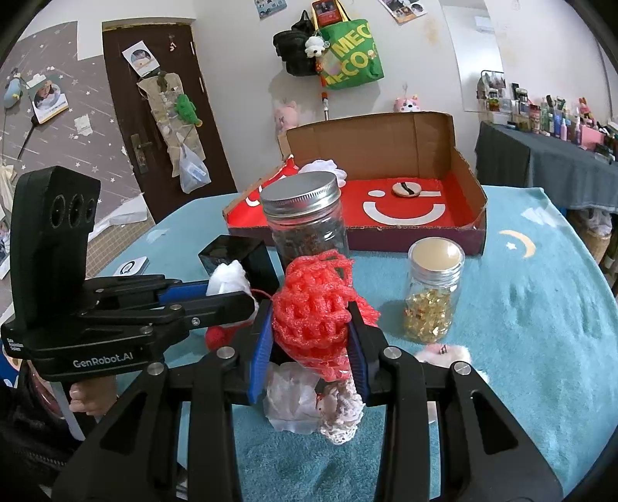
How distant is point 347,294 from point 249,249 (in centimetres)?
14.7

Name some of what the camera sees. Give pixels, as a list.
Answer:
- red net puff [315, 305]

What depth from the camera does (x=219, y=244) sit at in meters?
0.253

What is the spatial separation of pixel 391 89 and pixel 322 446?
1.468 metres

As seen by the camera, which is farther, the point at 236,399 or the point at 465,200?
the point at 465,200

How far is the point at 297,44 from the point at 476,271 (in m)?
1.306

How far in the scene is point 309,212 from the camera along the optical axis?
15.1 cm

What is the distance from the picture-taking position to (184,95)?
1246 millimetres

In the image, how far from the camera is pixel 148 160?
1.175 m

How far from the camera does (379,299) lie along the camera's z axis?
22.3 centimetres

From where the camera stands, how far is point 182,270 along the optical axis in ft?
1.177

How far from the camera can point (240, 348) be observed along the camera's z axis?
8.1 cm

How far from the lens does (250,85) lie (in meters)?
1.356

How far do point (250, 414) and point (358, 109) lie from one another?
146.7cm

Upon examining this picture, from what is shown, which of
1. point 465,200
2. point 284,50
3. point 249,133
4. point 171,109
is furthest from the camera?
point 249,133

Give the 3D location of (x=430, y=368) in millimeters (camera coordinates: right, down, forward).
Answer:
(43, 43, 67)

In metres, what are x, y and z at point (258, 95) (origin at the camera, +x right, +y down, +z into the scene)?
(-0.334, -1.037, 1.389)

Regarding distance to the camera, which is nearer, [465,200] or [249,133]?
[465,200]
